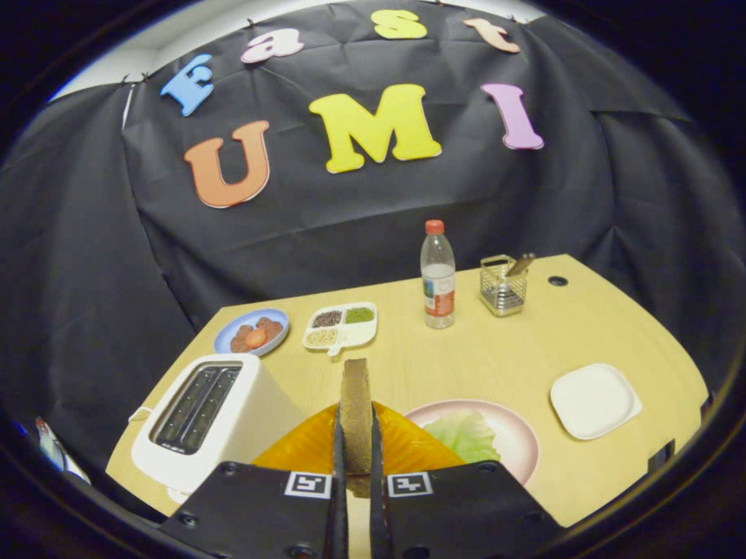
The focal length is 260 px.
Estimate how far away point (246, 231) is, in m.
0.800
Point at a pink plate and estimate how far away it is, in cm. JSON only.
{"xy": [515, 443], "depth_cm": 21.8}
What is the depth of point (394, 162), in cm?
71.5
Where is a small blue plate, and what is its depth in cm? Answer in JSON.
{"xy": [222, 343], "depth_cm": 57.0}
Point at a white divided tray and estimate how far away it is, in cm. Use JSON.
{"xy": [345, 335], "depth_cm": 53.9}
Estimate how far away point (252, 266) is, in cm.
84.9
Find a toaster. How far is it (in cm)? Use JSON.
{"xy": [222, 414], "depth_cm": 18.5}
